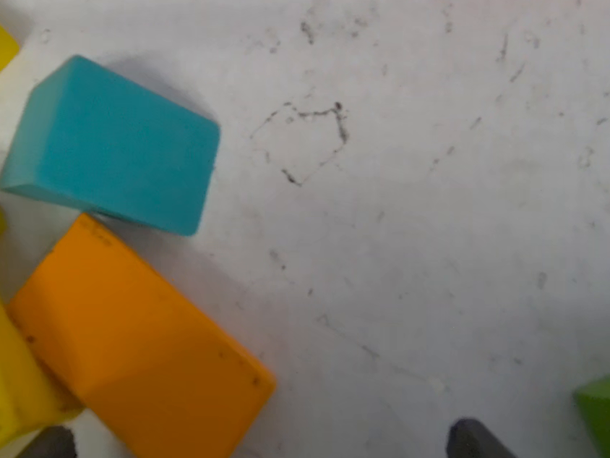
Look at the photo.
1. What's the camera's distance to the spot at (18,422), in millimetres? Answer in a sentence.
The spot at (18,422) has a depth from the camera of 89 millimetres.
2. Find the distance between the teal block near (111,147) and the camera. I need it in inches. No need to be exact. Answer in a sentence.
The estimated depth of the teal block near (111,147) from the camera is 4 inches.
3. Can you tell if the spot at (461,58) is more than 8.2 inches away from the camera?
Nope.
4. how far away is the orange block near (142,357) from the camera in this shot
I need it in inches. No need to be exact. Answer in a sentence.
Seen from the camera, the orange block near (142,357) lies at a depth of 4 inches.
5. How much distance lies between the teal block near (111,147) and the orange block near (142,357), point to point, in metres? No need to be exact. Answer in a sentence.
The segment joining the teal block near (111,147) and the orange block near (142,357) has a length of 0.04 metres.
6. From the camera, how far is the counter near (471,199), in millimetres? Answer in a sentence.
From the viewpoint of this photo, the counter near (471,199) is 126 millimetres away.
